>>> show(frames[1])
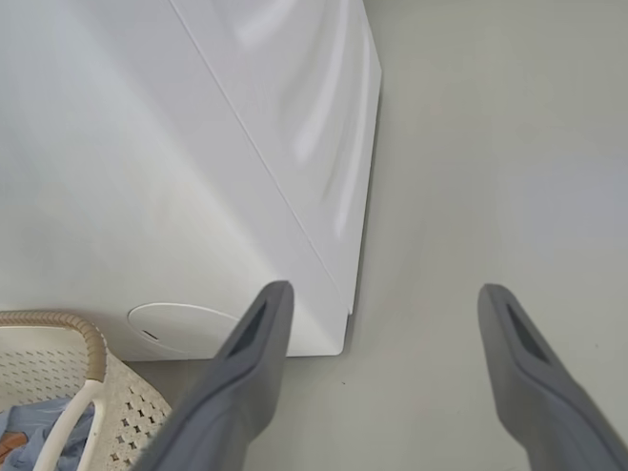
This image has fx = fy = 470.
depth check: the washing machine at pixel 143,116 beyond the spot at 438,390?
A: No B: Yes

A: No

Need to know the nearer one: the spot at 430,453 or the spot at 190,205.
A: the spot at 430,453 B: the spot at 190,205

B: the spot at 190,205

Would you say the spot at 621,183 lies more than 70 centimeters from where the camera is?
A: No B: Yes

A: No

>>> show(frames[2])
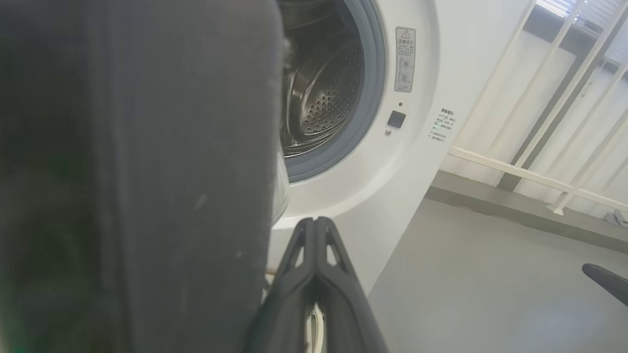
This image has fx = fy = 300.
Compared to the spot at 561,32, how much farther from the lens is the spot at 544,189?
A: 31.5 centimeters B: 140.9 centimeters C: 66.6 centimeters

A: 31.5 centimeters

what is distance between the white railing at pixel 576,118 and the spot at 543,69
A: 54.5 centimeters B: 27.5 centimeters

B: 27.5 centimeters

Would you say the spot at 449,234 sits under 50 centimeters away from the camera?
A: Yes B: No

B: No

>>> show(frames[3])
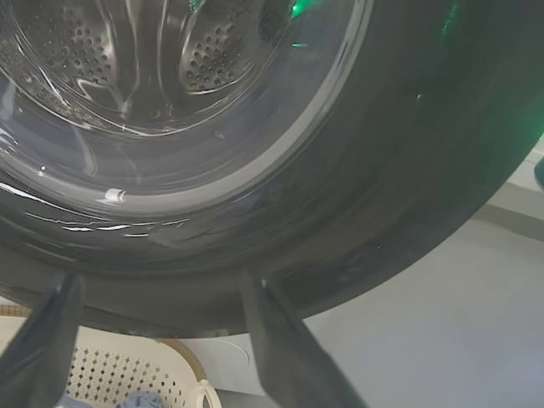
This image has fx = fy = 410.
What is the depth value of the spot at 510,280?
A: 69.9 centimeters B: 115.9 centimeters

B: 115.9 centimeters

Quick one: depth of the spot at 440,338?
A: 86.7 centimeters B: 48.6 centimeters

A: 86.7 centimeters

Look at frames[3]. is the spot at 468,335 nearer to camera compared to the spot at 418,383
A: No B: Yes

A: No

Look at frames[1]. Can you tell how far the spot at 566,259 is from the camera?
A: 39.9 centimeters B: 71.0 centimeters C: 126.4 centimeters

A: 39.9 centimeters

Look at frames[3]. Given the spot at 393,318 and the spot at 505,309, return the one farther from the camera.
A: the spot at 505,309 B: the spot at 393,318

A: the spot at 505,309

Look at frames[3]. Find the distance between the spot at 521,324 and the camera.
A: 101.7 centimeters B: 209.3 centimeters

A: 101.7 centimeters

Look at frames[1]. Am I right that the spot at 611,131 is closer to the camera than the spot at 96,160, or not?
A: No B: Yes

A: No

